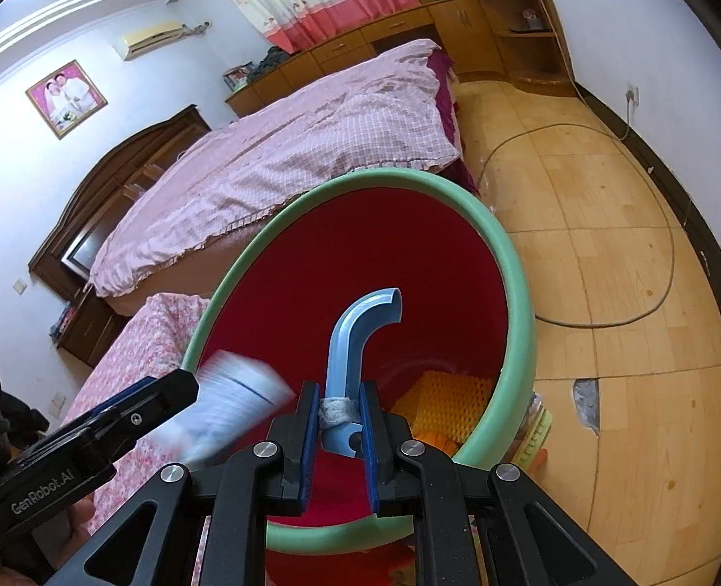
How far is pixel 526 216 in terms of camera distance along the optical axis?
0.92 metres

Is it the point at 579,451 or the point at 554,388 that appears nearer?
the point at 579,451

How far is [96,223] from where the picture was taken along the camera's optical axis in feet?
4.97

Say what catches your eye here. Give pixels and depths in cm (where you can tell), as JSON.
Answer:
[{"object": "cable", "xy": [673, 253]}, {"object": "dark wooden headboard", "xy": [115, 179], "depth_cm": 167.0}, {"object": "wooden floor", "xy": [621, 368]}, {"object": "framed portrait", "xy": [65, 97]}]

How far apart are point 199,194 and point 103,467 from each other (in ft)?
3.85

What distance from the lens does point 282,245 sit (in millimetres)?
257

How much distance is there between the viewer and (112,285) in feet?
3.93

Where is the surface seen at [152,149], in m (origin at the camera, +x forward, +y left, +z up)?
(1.944, 1.717, 1.247)

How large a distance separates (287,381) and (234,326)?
3.09 inches

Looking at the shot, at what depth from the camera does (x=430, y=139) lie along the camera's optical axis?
19.18 inches

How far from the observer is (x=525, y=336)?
11.2cm

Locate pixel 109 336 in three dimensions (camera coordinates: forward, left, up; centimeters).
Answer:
(139.0, 151.2, -23.8)

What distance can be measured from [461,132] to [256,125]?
115.1 cm

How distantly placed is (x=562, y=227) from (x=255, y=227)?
2.968ft

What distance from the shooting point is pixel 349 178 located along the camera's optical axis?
0.720 feet

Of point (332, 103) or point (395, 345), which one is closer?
point (395, 345)

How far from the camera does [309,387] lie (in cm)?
10.9

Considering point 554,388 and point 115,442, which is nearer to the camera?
point 115,442
